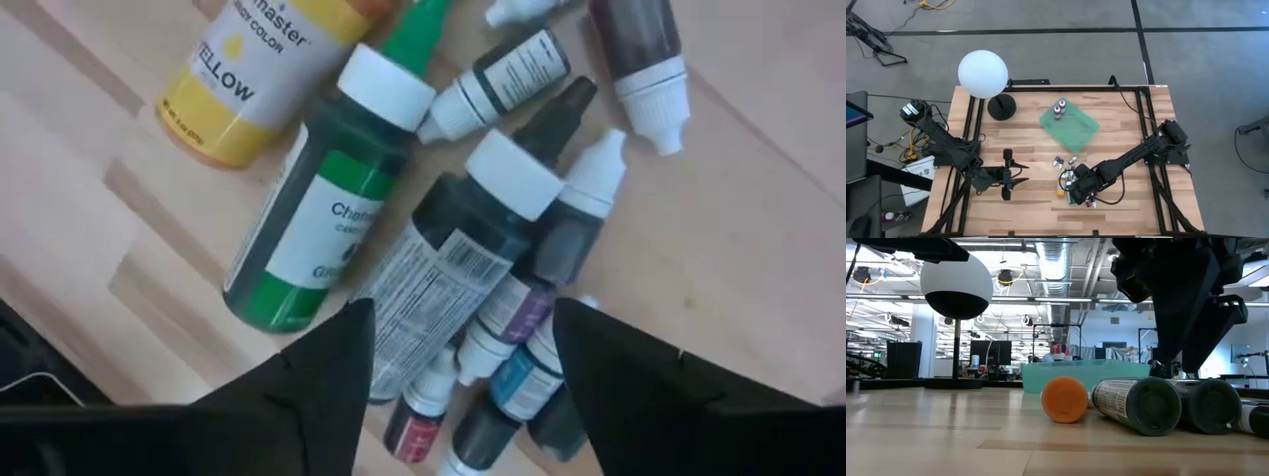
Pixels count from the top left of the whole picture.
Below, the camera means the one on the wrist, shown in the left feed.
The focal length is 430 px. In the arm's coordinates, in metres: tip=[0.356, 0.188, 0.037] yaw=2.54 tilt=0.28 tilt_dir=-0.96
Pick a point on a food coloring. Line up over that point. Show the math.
Food coloring: at (437, 226)
Going straight down, the gripper lands at: (475, 290)
Offset right in the picture: about -0.012 m
Offset up in the picture: about 0.018 m
Picture right, in the arm's axes = (cos(yaw), sin(yaw)) = (cos(2.54), sin(2.54)) = (-0.824, 0.566)
Picture up, in the arm's axes = (-sin(yaw), cos(yaw)) = (-0.566, -0.824)
Move = offset right * picture right + offset up * picture up = -0.012 * (-0.824, 0.566) + 0.018 * (-0.566, -0.824) = (0.000, -0.022) m
New position = tip + move = (0.356, 0.188) + (0.000, -0.022) = (0.356, 0.166) m
Length of the move = sqrt(0.000^2 + (-0.022)^2) = 0.022 m
Lined up already (within 0.02 m)? 0.022 >= 0.02, so no
